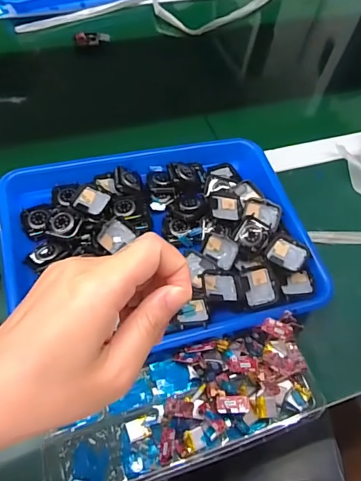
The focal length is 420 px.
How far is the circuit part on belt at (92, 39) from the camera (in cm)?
67.4
